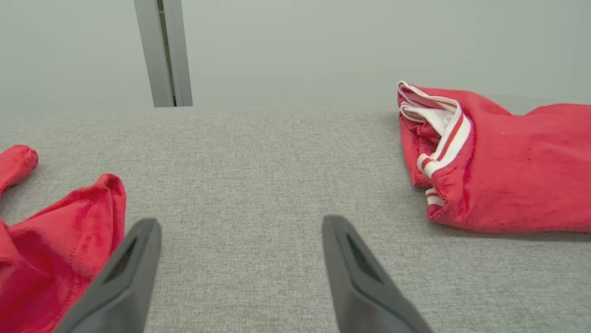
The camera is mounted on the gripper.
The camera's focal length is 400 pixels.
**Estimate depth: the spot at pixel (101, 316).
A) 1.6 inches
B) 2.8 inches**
B

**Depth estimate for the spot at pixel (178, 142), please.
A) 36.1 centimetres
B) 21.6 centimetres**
A

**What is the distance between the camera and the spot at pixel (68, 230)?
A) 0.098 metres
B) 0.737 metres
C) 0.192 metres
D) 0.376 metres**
C

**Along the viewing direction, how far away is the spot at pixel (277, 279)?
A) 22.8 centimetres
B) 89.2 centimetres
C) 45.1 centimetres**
A

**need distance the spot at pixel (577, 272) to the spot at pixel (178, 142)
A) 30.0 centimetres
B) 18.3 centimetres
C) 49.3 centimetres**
A

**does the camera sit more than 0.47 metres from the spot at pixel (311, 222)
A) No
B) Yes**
A

